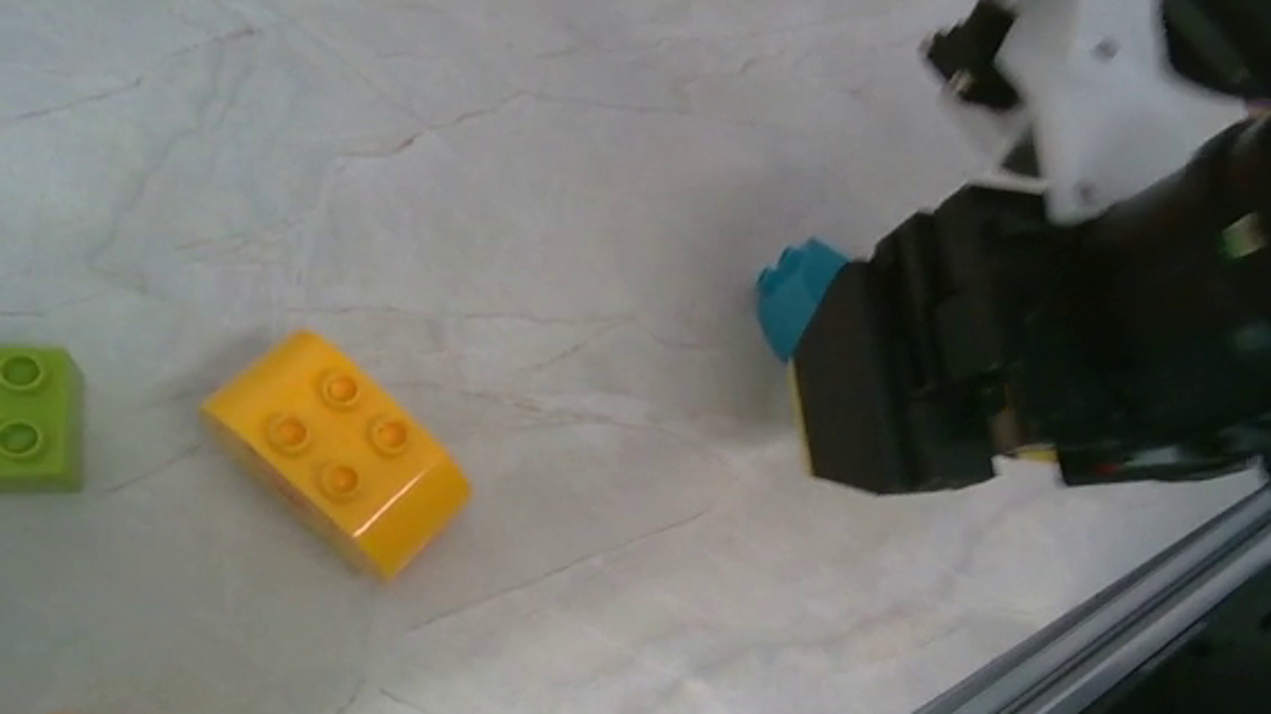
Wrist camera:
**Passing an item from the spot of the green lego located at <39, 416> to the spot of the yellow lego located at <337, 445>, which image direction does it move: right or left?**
right

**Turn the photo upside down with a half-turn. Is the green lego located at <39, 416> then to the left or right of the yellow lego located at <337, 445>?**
right

